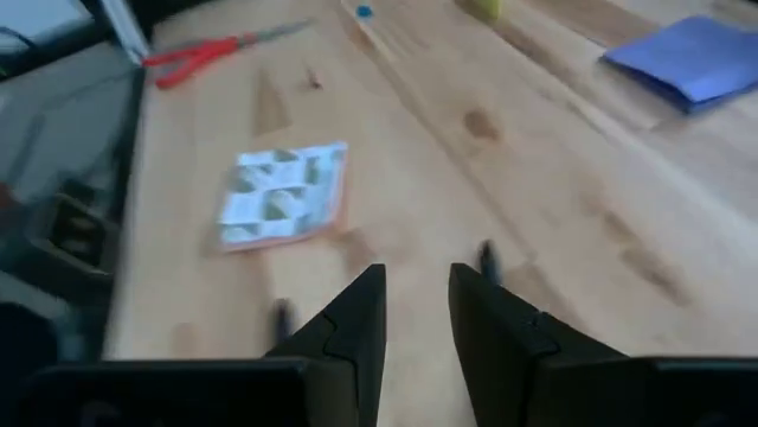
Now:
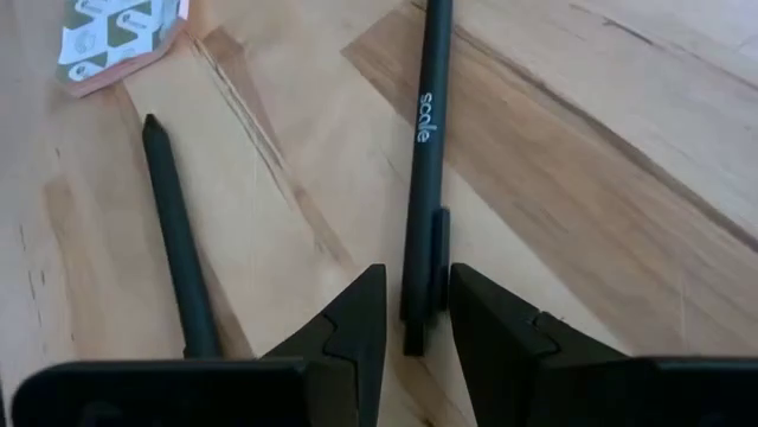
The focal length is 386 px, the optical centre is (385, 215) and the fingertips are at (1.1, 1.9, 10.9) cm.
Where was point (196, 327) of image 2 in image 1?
out of view
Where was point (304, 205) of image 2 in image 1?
out of view
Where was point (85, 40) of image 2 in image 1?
[242, 207]
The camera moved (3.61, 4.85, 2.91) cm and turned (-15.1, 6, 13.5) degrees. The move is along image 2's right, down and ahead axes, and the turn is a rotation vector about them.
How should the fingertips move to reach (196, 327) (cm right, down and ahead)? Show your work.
In image 1: out of view, so can't triangulate
Estimated depth ≈ 12.6 cm
Right of the camera = (x − centre x) × depth / focal length = (196 − 385) × 12.6 / 386 = -6.2 cm
Down from the camera = (y − centre y) × depth / focal length = (327 − 215) × 12.6 / 386 = 3.7 cm
From the fingertips = (right, down, depth) − fingertips = (-6.2, 3.7, 12.6) − (1.1, 1.9, 10.9) = (-7.3, 1.8, 1.7) cm
If I closed now, would that point be between the fingertips? no
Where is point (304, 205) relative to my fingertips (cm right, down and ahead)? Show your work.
In image 1: out of view, so can't triangulate
Estimated depth ≈ 13.8 cm
Right of the camera = (x − centre x) × depth / focal length = (304 − 385) × 13.8 / 386 = -2.9 cm
Down from the camera = (y − centre y) × depth / focal length = (205 − 215) × 13.8 / 386 = -0.4 cm
From the fingertips = (right, down, depth) − fingertips = (-2.9, -0.4, 13.8) − (1.1, 1.9, 10.9) = (-4.0, -2.3, 2.9) cm
If I closed now, would that point be between the fingertips? no
